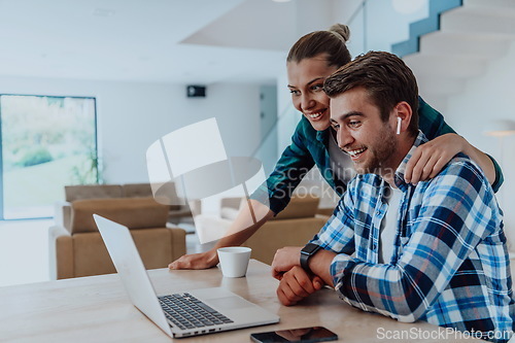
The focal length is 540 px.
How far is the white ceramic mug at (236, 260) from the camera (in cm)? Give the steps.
Opposite edges: (217, 252), (251, 252)
Actual size ≈ 8.9 cm
Apparent size = 251 − 217 = 34 px
Depth = focal length × actual size ÷ apparent size = 540 × 8.9 ÷ 34 = 141.4 cm
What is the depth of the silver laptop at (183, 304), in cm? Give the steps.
Opposite edges: (92, 215), (276, 323)
Actual size ≈ 39.2 cm
Apparent size = √((276 − 92)² + (323 − 215)²) = 213 px
Depth = focal length × actual size ÷ apparent size = 540 × 39.2 ÷ 213 = 99.4 cm
